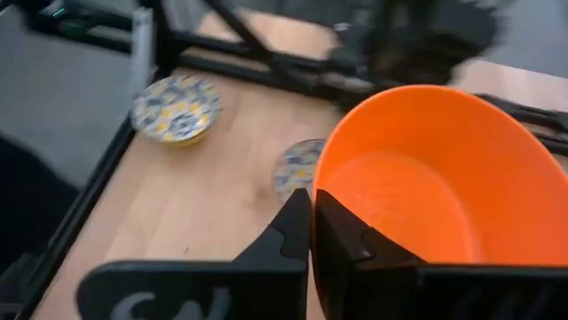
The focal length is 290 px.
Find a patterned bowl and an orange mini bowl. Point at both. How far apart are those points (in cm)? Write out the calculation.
Patterned bowl: at (174, 112), depth ~ 45.9 cm
Orange mini bowl: at (435, 167), depth ~ 15.6 cm
Difference in the image plane ~ 27.0 cm
Depth difference = 45.9 - 15.6 = 30.3 cm
Straight-line distance = sqrt(difference in the image plane**2 + depth difference**2) = sqrt(27.0**2 + 30.3**2) = 40.6 cm
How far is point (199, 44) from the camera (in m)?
0.53
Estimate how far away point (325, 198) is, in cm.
9.5
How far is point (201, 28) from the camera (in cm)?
57.1
